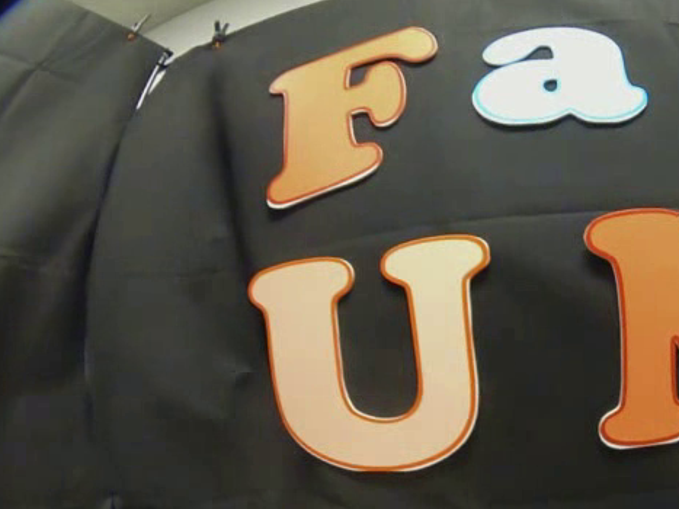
[request] What is the distance between the camera and pixel (415,377) in cm? Roughly is fine.
[reply] 56
[request] Pixel (297,188) is how far from the camera in cm? Roughly is fine.
[reply] 72
[request] Tell me the distance between the camera and pixel (641,326). Report lengths in cm. Roughly is fine.
[reply] 45
[request] Give me the direct distance from pixel (415,377) to pixel (246,469). Report lengths in cm. Roughly is fine.
[reply] 32
[request] Between pixel (576,359) and pixel (191,479), what's the distance in cm? Roughly is fine.
[reply] 60
[request] Identify whichever of pixel (576,359) and pixel (396,210) lies farther from the camera.
[reply] pixel (396,210)
